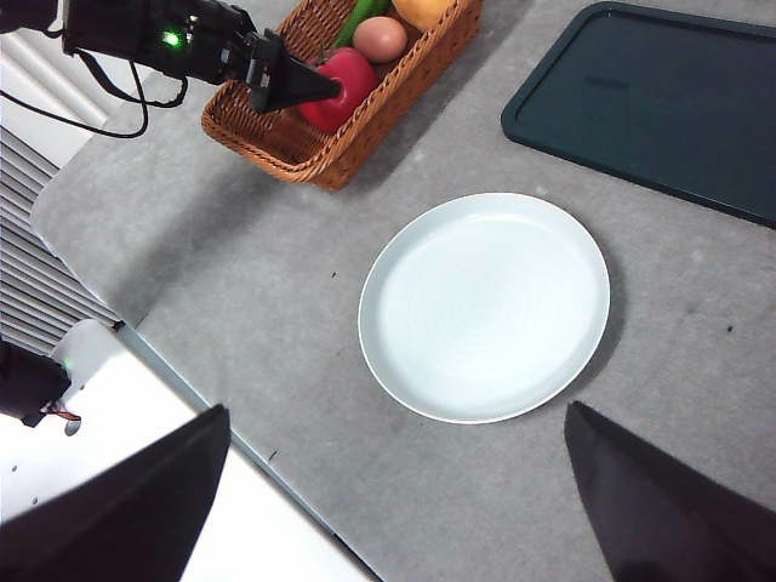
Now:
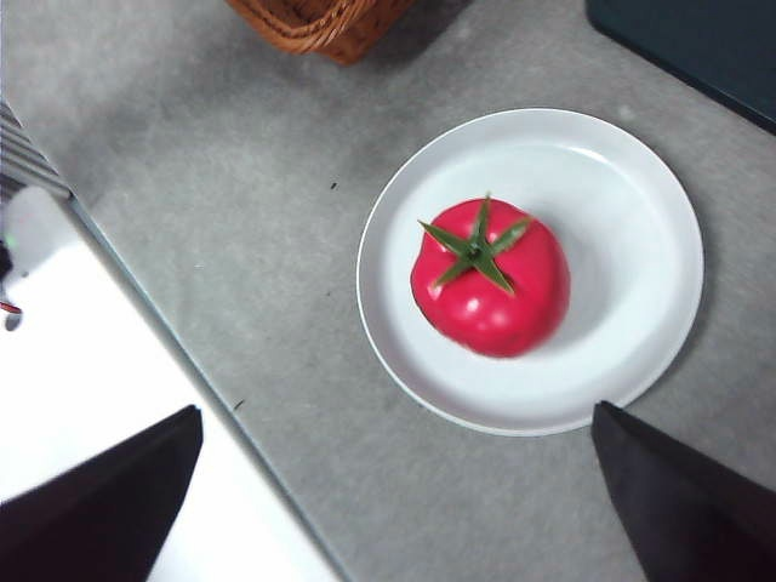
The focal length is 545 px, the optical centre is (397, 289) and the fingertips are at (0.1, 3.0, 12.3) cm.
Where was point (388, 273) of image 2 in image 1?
[384, 328]
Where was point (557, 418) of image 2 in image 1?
[526, 405]
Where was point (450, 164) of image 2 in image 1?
[421, 242]
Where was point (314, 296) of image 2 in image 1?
[327, 358]
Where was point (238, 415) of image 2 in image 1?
[272, 464]
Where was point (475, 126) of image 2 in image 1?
[435, 213]
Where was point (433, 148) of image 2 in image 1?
[406, 232]
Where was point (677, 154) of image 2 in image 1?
[581, 210]
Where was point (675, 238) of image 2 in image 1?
[589, 264]
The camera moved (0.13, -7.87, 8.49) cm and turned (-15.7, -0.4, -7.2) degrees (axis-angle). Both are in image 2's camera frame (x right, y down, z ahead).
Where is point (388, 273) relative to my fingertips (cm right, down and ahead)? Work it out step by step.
In image 1: (384, 328)
Lens distortion: small
Corrected for the turn = (384, 328) rotated by (15.7, 0.4, 7.2) degrees = (392, 176)
Shift in y = 176 − 273 = -97 px
Pixels from centre = 176 − 289 = -113 px
Depth = (focal length × move down − pixels from centre × move ahead) ÷ shift = (545 × (-7.87) − (-113) × 8.49) ÷ (-97) = (-4289.15 − (-959.37)) ÷ (-97) = -3329.78 ÷ (-97) = 34.3 cm
Right of the camera = (x − centre x) × depth ÷ focal length = (388 − 397) × 34.3 ÷ 545 = -0.6 cm
Down from the camera = (y − centre y) × depth ÷ focal length = (273 − 289) × 34.3 ÷ 545 = -1.0 cm
From the fingertips = (right, down, depth) − fingertips = (-0.6, -1.0, 34.3) − (0.1, 3.0, 12.3) = (-0.7, -4.0, 22.0) cm
Between the fingers? no
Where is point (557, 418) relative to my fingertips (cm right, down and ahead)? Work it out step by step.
In image 1: (526, 405)
Lens distortion: small
Corrected for the turn = (526, 405) rotated by (15.7, 0.4, 7.2) degrees = (521, 269)
Shift in y = 269 − 418 = -149 px
Pixels from centre = 269 − 289 = -20 px
Depth = (focal length × move down − pixels from centre × move ahead) ÷ shift = (545 × (-7.87) − (-20) × 8.49) ÷ (-149) = (-4289.15 − (-169.8)) ÷ (-149) = -4119.35 ÷ (-149) = 27.6 cm
Right of the camera = (x − centre x) × depth ÷ focal length = (557 − 397) × 27.6 ÷ 545 = 8.1 cm
Down from the camera = (y − centre y) × depth ÷ focal length = (418 − 289) × 27.6 ÷ 545 = 6.5 cm
From the fingertips = (right, down, depth) − fingertips = (8.1, 6.5, 27.6) − (0.1, 3.0, 12.3) = (8.0, 3.5, 15.3) cm
Between the fingers? no
